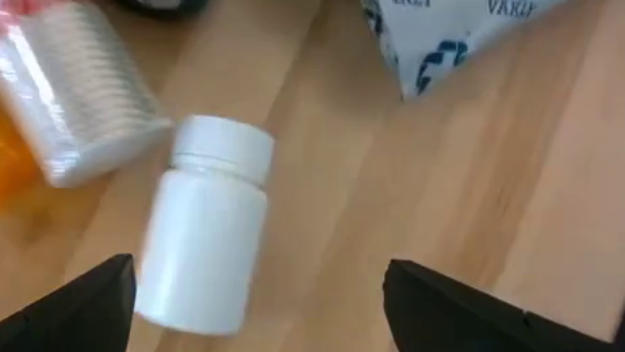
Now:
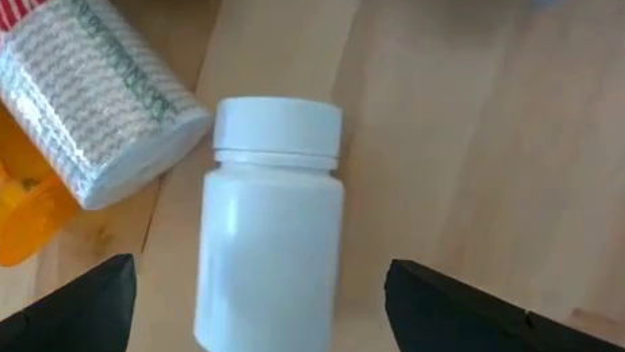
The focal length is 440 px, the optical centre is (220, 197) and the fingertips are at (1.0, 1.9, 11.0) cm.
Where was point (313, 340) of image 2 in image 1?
[235, 312]
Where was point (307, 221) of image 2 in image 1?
[243, 219]
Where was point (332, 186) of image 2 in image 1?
[260, 195]
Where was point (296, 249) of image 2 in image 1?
[232, 240]
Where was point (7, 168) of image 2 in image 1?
out of view
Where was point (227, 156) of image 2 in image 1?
[189, 159]
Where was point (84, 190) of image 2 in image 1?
[61, 168]
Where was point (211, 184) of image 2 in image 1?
[168, 181]
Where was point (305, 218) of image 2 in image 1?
[241, 216]
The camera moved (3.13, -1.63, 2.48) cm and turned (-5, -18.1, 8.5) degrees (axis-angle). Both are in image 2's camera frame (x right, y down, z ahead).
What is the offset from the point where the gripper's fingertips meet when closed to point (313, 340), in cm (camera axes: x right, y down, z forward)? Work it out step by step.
Match in image 1: (235, 312)
Lens distortion: small
Corrected for the turn = (235, 312) rotated by (5, 18.1, -8.5) degrees = (394, 264)
Shift in x = 394 - 313 = 81 px
Pixels from centre = 394 - 220 = 174 px
Depth = (focal length * move right - pixels from centre * move ahead) / shift = (440 * 3.13 - 174 * 2.48) / 81 = (1377.2 - 431.52) / 81 = 945.68 / 81 = 11.7 cm
Right of the camera = (x - centre x) * depth / focal length = (313 - 220) * 11.7 / 440 = 2.5 cm
Down from the camera = (y - centre y) * depth / focal length = (340 - 197) * 11.7 / 440 = 3.8 cm
Offset = (right, down, depth) - fingertips = (2.5, 3.8, 11.7) - (1.0, 1.9, 11.0) = (1.5, 1.9, 0.7) cm
Is that point where the fingertips would close? no
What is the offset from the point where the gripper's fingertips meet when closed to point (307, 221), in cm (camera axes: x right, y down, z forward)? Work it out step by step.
Match in image 1: (243, 219)
Lens distortion: small
Corrected for the turn = (243, 219) rotated by (5, 18.1, -8.5) degrees = (390, 166)
Shift in x = 390 - 307 = 83 px
Pixels from centre = 390 - 220 = 170 px
Depth = (focal length * move right - pixels from centre * move ahead) / shift = (440 * 3.13 - 170 * 2.48) / 83 = (1377.2 - 421.6) / 83 = 955.6 / 83 = 11.5 cm
Right of the camera = (x - centre x) * depth / focal length = (307 - 220) * 11.5 / 440 = 2.3 cm
Down from the camera = (y - centre y) * depth / focal length = (221 - 197) * 11.5 / 440 = 0.6 cm
Offset = (right, down, depth) - fingertips = (2.3, 0.6, 11.5) - (1.0, 1.9, 11.0) = (1.3, -1.3, 0.5) cm
Is that point where the fingertips would close? maybe
